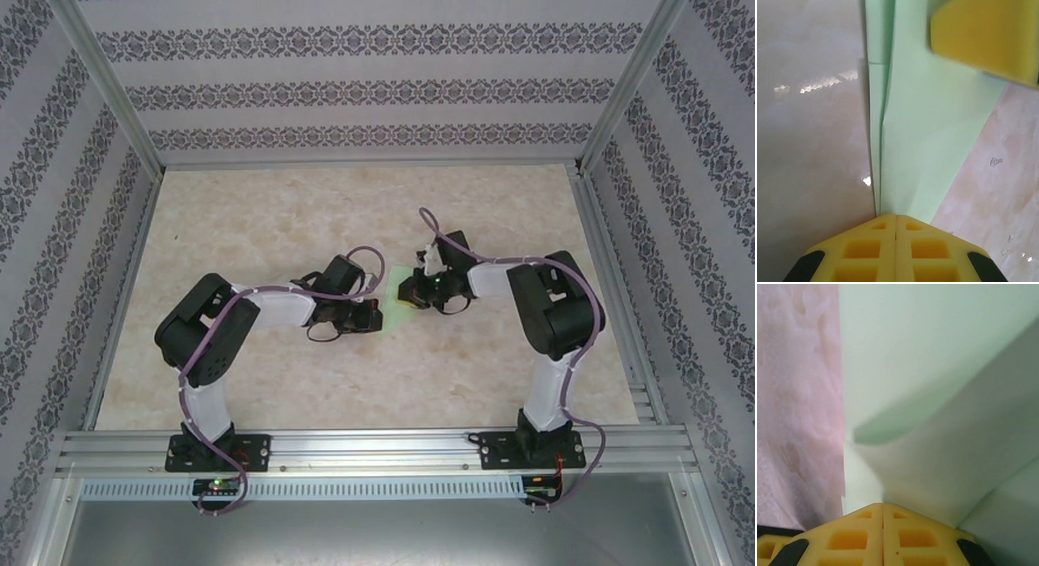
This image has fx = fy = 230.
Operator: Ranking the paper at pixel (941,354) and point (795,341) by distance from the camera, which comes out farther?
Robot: Point (795,341).
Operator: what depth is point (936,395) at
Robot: 2.5 in.
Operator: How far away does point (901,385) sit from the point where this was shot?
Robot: 2.8 in.
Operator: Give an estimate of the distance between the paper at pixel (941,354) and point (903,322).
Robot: 0.6 in.
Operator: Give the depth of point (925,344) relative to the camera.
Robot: 2.5 in.
